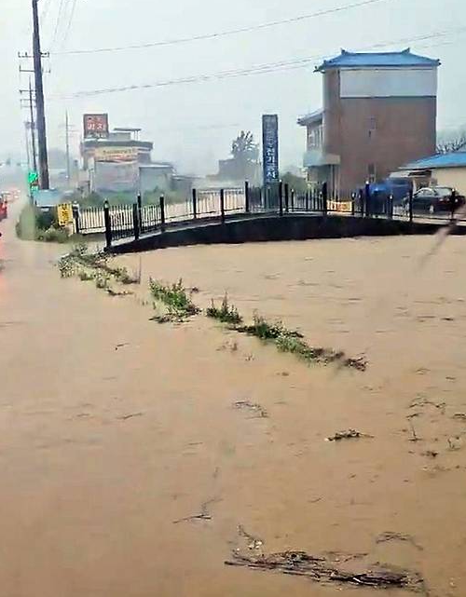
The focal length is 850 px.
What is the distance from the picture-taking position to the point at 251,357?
10.0 meters

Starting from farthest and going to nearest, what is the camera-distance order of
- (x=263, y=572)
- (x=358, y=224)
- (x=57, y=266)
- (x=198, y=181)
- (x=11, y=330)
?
(x=198, y=181) → (x=358, y=224) → (x=57, y=266) → (x=11, y=330) → (x=263, y=572)

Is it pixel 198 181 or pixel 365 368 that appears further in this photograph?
pixel 198 181

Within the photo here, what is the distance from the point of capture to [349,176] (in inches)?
1299

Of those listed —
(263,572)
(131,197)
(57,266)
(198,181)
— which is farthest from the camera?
(198,181)

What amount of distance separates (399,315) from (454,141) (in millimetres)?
19239

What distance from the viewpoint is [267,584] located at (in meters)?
4.35

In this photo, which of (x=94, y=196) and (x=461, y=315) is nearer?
(x=461, y=315)

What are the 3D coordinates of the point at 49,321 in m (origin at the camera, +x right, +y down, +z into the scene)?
(-2.86, 0.36, 13.42)

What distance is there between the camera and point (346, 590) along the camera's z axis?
4.25 metres

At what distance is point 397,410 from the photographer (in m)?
7.65

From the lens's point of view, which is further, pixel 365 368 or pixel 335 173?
pixel 335 173

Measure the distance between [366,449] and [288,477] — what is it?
2.79ft

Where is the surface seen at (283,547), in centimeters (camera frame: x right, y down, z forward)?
(29, 141, 482)

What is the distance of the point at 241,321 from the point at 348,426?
18.4 feet

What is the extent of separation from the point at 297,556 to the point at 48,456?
264 centimetres

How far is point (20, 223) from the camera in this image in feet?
112

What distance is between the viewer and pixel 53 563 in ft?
15.4

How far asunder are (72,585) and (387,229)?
27.4 metres

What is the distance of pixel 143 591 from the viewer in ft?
14.2

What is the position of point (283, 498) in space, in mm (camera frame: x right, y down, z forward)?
(332, 1307, 5555)

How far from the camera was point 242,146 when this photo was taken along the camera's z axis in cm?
5629

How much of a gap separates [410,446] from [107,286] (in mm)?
11717
